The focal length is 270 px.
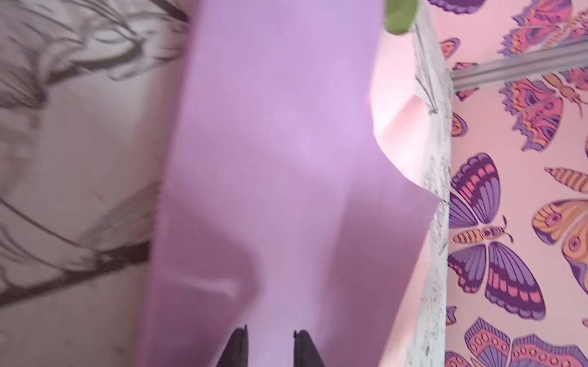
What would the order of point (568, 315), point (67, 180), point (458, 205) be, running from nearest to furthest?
1. point (67, 180)
2. point (568, 315)
3. point (458, 205)

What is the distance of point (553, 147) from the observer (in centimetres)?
59.4

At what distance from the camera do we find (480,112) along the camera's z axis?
0.679 m

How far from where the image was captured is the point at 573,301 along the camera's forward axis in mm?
538

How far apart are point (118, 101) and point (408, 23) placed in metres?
0.259

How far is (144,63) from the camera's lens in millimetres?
91

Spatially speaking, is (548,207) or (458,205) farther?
(458,205)

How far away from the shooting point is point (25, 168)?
6.5cm

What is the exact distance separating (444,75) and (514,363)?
1.822 feet

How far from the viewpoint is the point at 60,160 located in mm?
71

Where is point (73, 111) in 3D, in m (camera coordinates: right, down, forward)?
(-0.065, -0.020, 0.074)

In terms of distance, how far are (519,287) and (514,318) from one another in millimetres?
61

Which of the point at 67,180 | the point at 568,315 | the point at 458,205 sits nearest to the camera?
the point at 67,180

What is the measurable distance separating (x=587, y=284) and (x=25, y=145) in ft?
2.559

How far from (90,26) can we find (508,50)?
765mm

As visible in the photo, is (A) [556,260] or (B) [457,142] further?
(B) [457,142]

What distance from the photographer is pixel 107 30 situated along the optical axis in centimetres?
8.2

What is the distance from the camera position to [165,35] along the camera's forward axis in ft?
0.321

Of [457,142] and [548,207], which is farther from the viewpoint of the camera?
[457,142]

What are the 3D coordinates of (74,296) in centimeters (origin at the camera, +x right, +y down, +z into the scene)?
(-6.5, 3.1, 7.3)

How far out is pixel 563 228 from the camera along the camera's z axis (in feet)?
1.847

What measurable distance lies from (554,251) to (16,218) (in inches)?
30.20

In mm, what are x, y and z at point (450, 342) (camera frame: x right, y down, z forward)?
(347, 338, 629)
